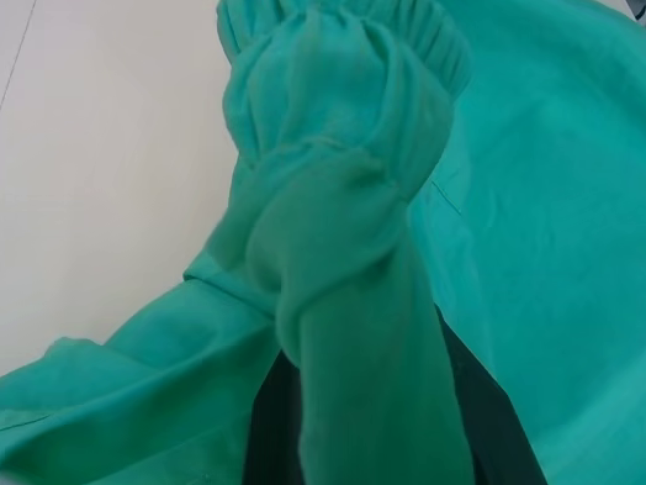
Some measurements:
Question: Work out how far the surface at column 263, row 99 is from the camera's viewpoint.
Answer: 7.3 cm.

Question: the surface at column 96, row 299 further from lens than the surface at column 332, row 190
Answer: Yes.

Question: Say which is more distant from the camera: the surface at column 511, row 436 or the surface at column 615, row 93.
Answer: The surface at column 615, row 93.

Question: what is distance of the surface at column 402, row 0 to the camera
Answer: 7.9 cm.

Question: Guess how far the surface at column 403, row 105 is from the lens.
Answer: 7.3 cm.

